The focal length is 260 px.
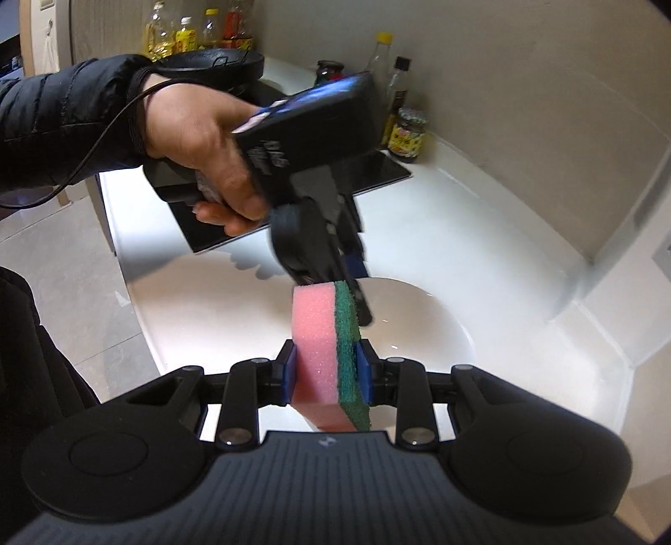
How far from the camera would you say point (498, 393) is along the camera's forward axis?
7.4cm

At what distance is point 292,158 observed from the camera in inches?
4.81

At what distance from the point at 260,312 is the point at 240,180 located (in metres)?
0.139

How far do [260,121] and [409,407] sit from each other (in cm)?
13.1

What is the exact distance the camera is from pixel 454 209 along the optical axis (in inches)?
16.76

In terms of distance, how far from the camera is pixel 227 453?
0.174 ft

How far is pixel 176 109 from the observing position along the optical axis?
0.430ft

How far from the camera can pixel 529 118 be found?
314 millimetres

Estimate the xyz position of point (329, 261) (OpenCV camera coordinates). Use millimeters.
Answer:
(0, -9, 162)

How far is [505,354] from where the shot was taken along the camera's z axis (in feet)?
0.888

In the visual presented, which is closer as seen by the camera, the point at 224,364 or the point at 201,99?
the point at 201,99

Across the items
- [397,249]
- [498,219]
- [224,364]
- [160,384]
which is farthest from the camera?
[498,219]

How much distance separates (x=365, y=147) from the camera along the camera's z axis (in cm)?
11.4

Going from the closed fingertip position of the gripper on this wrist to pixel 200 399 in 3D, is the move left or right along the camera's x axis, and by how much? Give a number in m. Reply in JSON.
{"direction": "left", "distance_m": 0.045}

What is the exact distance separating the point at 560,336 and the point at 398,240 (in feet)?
0.926

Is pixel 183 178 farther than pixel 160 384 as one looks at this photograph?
Yes

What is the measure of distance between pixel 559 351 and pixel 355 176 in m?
0.403

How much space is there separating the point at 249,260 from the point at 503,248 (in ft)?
1.236

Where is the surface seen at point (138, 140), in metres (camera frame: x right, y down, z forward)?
(-0.130, -0.094, 0.143)

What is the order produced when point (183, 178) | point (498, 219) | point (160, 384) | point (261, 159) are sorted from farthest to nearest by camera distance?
point (498, 219), point (183, 178), point (261, 159), point (160, 384)

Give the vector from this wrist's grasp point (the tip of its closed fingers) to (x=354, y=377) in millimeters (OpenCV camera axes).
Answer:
(11, 11, 1)

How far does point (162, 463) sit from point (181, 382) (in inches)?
1.57

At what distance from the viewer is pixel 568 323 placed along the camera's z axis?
12.27 inches

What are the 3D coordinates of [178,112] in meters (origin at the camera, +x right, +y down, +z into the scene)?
(-0.091, -0.099, 0.131)

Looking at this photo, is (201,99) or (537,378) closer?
(201,99)

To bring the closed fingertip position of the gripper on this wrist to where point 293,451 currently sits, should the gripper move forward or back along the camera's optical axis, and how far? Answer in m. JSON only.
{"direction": "back", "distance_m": 0.074}

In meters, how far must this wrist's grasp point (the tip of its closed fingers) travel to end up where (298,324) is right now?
0.025
